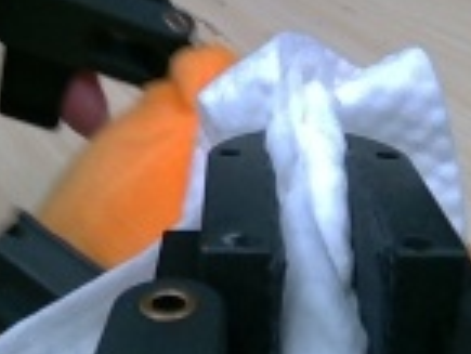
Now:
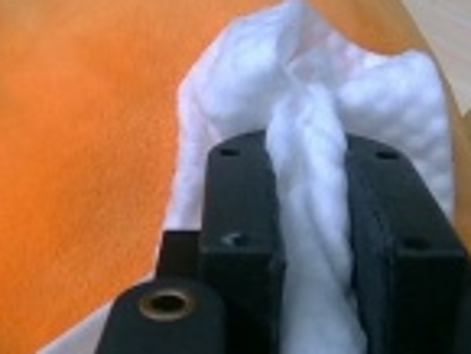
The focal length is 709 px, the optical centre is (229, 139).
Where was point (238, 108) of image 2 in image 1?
moved
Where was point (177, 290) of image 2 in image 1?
on the gripper
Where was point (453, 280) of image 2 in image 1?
on the gripper
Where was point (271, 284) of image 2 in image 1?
on the gripper
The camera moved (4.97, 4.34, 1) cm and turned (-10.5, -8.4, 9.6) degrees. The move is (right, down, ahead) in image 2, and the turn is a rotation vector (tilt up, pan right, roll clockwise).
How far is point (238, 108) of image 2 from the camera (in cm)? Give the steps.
Same point in image 1: it moved, so can't triangulate
Estimated depth ≈ 11.2 cm
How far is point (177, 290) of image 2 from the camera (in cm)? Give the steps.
Same point in image 1: it moves with the camera, so can't triangulate
Estimated depth ≈ 7.0 cm
